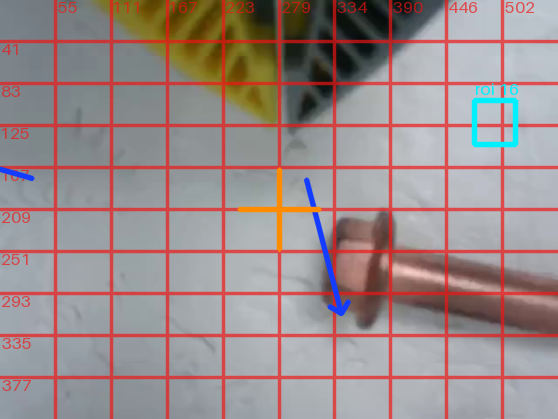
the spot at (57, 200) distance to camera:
0.16 meters
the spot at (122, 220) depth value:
0.16 meters
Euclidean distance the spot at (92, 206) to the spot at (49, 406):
0.07 meters
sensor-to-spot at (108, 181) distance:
0.16 meters
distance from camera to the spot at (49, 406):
0.14 meters
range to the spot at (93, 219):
0.16 meters
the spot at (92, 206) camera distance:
0.16 meters
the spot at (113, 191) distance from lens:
0.16 meters
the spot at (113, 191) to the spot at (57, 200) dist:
0.02 meters
